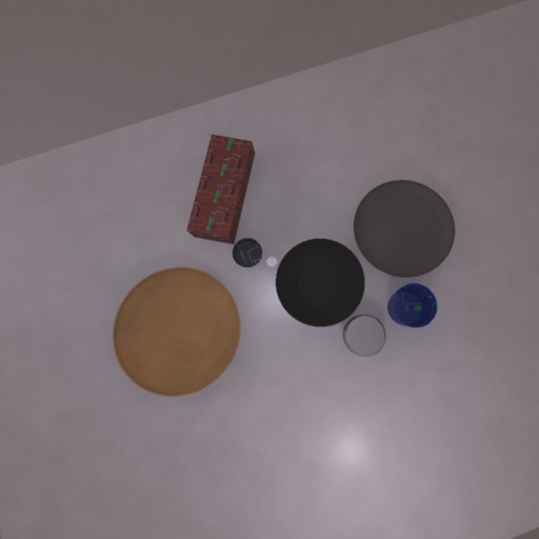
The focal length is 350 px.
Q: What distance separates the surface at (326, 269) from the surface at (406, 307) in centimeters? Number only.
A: 18.8
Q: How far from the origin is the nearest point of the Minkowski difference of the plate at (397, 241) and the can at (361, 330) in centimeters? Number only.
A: 9.6
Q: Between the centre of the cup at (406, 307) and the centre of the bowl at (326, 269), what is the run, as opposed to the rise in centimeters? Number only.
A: 18.8
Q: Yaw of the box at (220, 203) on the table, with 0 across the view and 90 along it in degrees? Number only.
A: 78
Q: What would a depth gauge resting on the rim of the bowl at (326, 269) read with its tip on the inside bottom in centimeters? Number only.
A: 6.5
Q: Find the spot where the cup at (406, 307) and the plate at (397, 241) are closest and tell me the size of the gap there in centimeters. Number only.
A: 2.4
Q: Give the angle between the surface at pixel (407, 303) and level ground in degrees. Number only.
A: 0
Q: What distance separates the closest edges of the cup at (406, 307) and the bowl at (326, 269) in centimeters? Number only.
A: 5.7
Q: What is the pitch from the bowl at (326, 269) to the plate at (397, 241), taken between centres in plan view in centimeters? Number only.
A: 22.4
